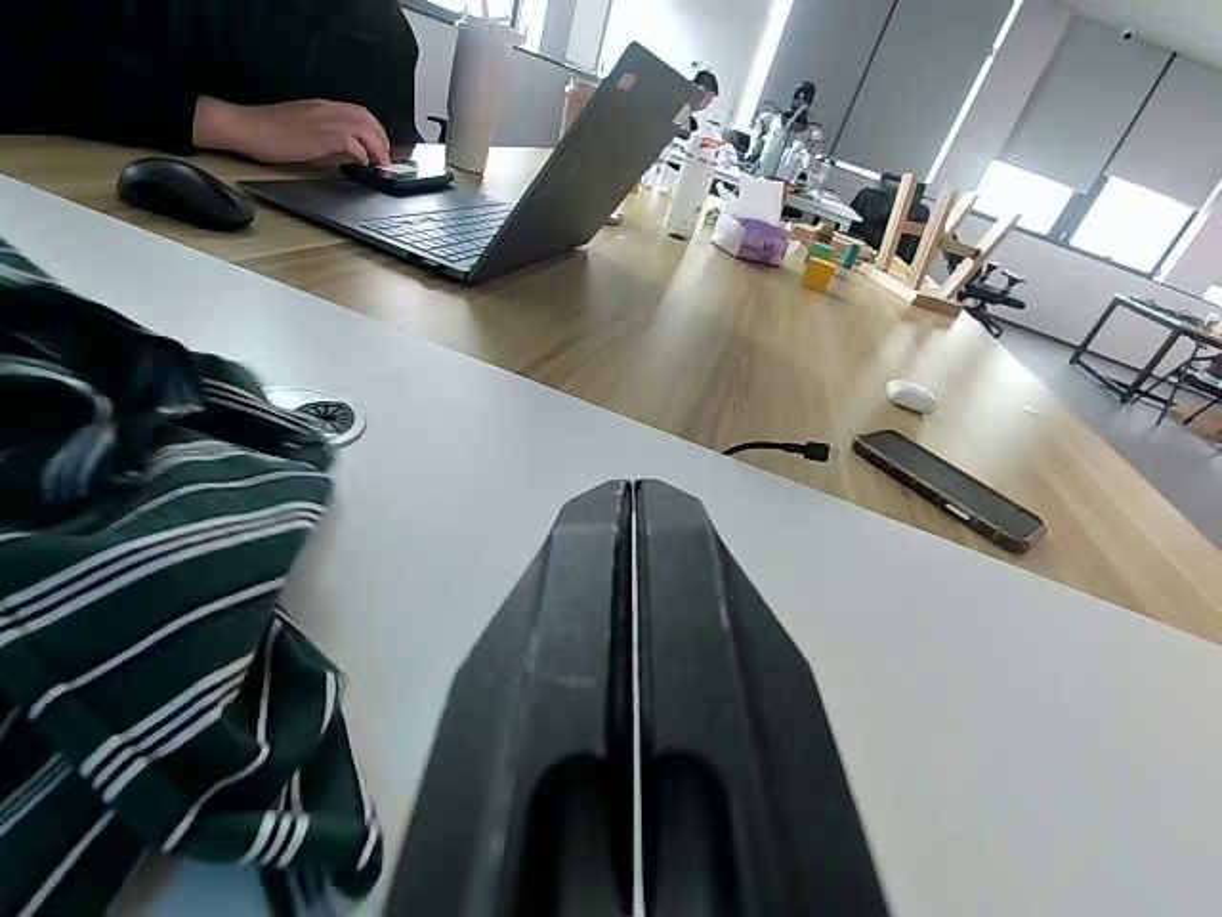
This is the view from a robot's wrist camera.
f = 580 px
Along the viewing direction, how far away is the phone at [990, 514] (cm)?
44.8 centimeters.
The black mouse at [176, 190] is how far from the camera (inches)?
17.4 inches.
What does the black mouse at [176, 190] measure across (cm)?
4.4 centimeters.
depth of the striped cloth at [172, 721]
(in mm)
128 millimeters.
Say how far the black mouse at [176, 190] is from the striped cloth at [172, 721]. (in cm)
48.4 centimeters.
